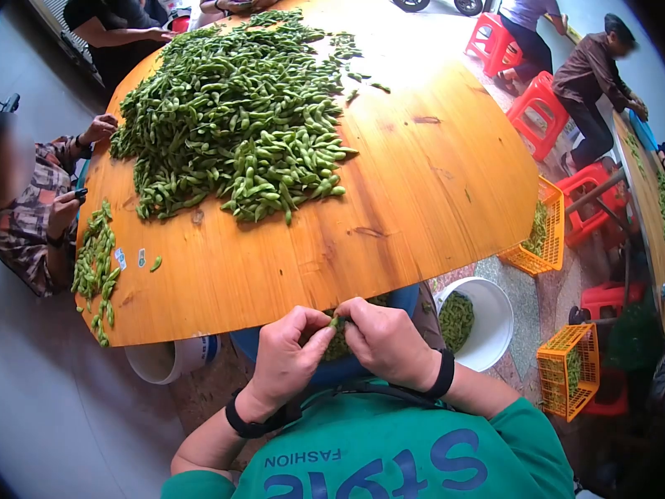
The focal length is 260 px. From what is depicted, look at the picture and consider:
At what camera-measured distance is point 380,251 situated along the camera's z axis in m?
0.348

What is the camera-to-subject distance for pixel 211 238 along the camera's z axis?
14.59 inches

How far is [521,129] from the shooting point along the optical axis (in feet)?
3.934

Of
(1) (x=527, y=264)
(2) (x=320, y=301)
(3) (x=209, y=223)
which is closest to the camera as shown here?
(2) (x=320, y=301)

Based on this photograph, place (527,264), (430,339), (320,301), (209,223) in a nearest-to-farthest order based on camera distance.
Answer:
1. (320,301)
2. (209,223)
3. (430,339)
4. (527,264)

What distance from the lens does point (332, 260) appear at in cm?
35.0

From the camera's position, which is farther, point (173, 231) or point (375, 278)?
point (173, 231)

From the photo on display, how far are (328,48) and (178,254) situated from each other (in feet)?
1.816

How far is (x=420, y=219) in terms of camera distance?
0.355 meters

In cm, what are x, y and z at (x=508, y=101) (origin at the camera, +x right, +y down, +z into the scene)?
(144.8, -116.1, 144.1)

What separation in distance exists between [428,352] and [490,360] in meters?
0.703

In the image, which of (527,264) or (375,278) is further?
(527,264)

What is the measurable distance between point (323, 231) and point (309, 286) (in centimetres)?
7.9

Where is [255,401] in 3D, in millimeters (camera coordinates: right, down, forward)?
(-83, 172, 241)

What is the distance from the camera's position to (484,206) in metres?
0.353

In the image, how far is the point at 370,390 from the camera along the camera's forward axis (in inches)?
13.97

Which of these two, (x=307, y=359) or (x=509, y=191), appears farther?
(x=509, y=191)

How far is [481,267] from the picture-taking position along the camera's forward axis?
1.119m

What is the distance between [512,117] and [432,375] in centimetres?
176.9

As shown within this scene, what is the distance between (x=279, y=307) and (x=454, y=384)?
0.249m

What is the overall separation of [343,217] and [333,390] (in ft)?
0.912

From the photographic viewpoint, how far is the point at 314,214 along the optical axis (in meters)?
0.369

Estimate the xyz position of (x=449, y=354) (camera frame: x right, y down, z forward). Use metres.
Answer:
(0.148, 0.130, 0.276)
